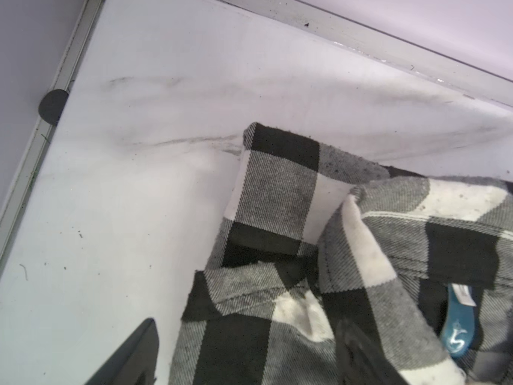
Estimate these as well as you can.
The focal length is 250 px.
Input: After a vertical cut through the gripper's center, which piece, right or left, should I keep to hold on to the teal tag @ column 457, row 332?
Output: Right
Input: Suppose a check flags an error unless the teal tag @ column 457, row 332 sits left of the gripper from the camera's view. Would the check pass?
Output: No
